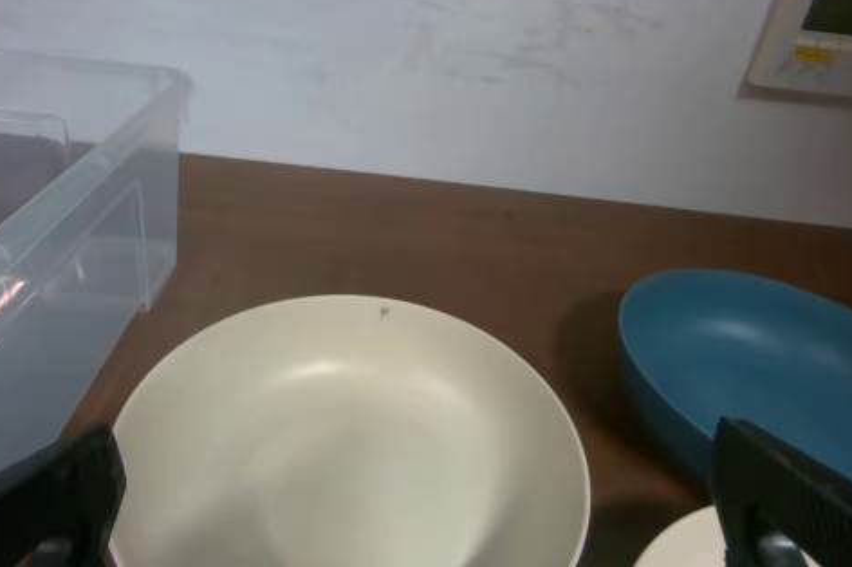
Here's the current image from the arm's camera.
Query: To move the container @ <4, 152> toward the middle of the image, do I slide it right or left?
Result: right
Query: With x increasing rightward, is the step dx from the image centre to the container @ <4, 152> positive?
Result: no
